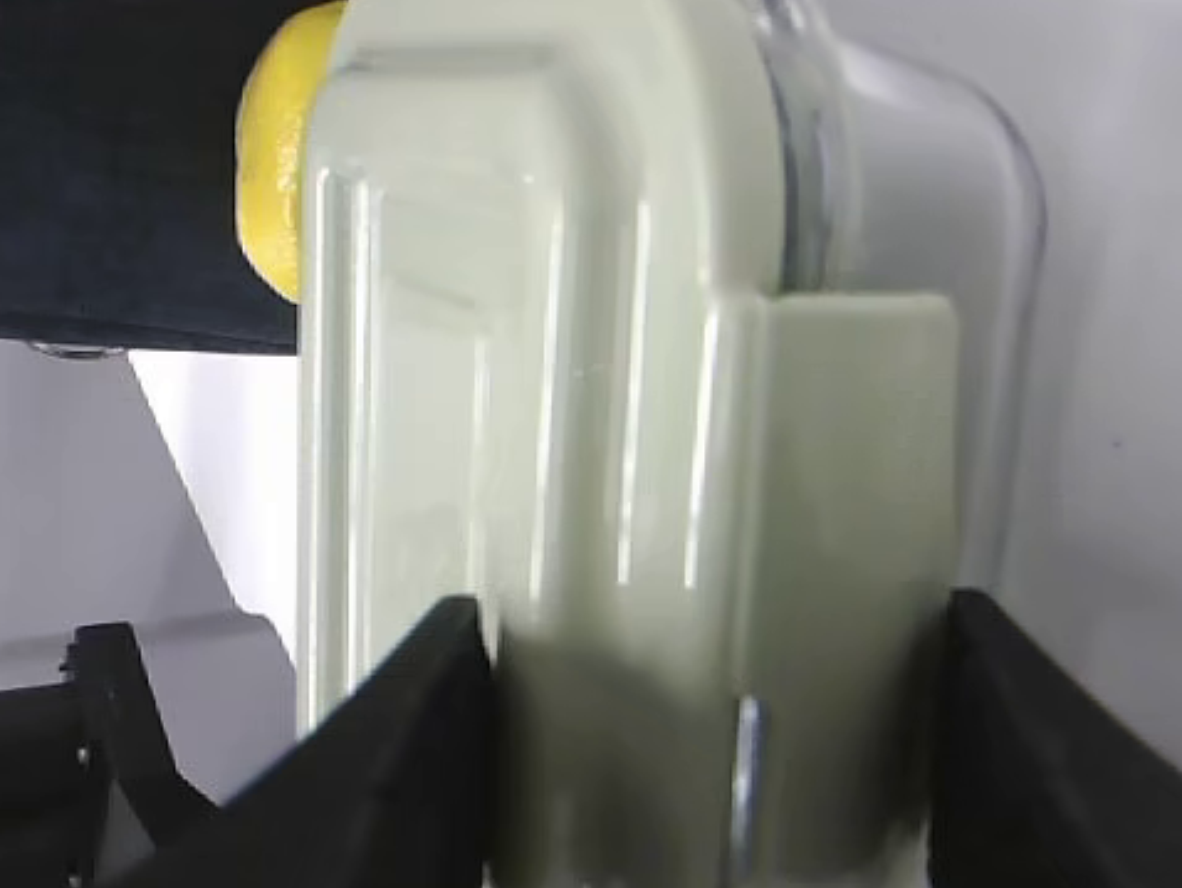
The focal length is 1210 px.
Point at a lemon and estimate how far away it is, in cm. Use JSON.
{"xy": [285, 77], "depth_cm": 24.5}
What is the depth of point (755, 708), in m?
0.096
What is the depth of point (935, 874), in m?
0.119
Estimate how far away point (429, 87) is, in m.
0.118
